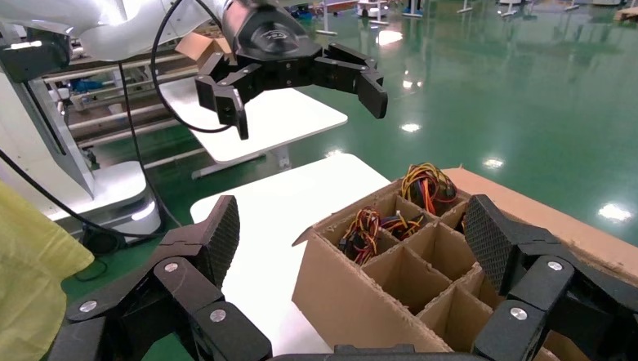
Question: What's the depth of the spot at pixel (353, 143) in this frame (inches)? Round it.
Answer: 102

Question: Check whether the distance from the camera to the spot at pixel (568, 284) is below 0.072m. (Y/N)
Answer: N

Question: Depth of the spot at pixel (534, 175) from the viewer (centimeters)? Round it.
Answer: 213

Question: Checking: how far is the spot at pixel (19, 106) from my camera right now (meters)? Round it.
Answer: 1.43

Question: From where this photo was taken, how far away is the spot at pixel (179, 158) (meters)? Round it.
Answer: 2.61

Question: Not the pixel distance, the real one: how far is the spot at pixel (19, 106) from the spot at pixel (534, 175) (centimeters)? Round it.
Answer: 261

